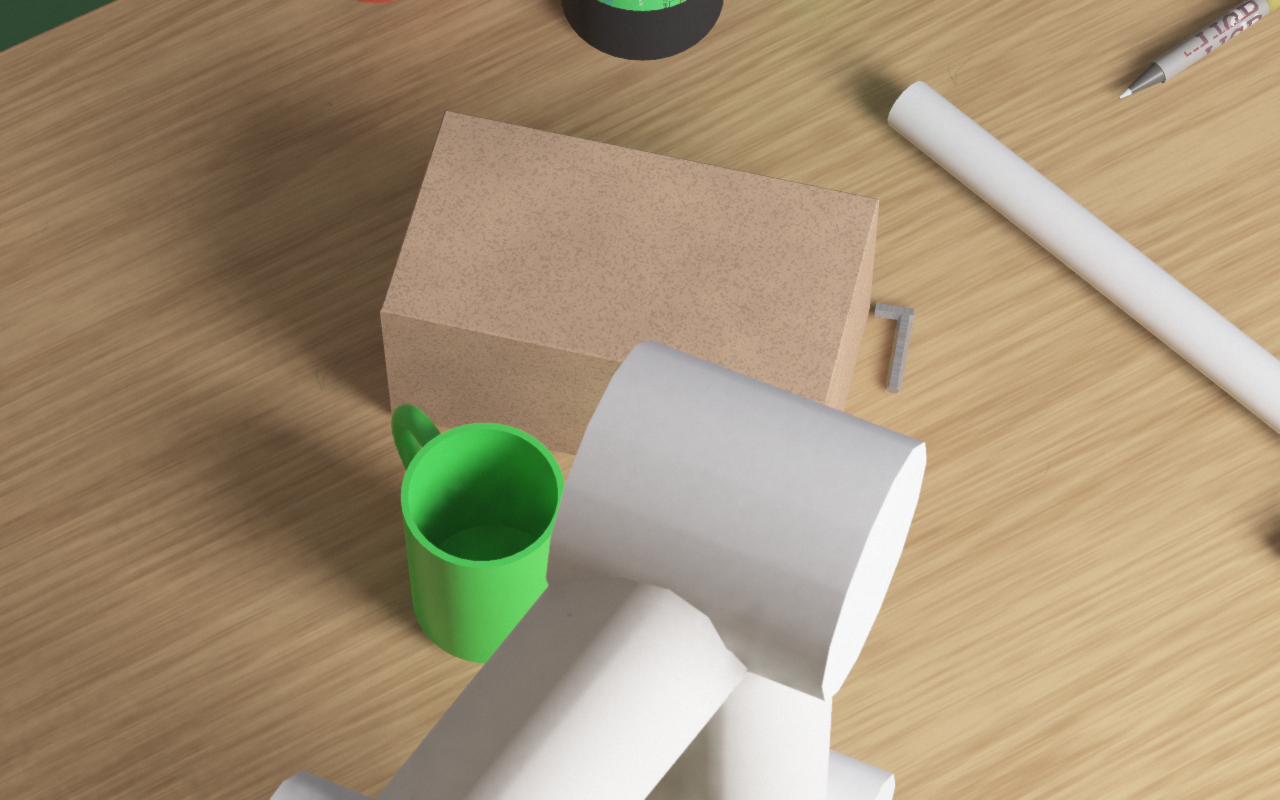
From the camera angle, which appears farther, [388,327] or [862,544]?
[388,327]

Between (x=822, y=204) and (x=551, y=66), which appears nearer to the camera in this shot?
(x=822, y=204)

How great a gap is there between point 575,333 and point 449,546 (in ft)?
0.382

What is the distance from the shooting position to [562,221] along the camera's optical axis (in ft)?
5.701

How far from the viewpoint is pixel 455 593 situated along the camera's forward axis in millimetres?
1684

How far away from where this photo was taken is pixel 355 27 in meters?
1.897

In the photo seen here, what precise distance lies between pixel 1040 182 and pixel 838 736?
0.906ft

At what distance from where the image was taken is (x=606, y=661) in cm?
123.2

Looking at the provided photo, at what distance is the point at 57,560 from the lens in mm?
1762

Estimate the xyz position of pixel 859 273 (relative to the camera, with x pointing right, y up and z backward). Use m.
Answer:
(0.092, 0.053, -1.725)

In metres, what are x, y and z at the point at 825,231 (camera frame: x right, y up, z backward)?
(0.078, 0.071, -1.735)

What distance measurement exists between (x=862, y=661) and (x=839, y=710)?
0.025m

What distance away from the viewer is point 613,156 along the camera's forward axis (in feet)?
5.754

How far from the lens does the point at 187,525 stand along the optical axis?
1770 millimetres

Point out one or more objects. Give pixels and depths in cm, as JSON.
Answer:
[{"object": "box", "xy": [611, 273], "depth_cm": 172.5}, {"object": "hex key", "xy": [898, 342], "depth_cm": 180.6}]

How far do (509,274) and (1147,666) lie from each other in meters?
0.315

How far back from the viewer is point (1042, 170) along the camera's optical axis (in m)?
1.857
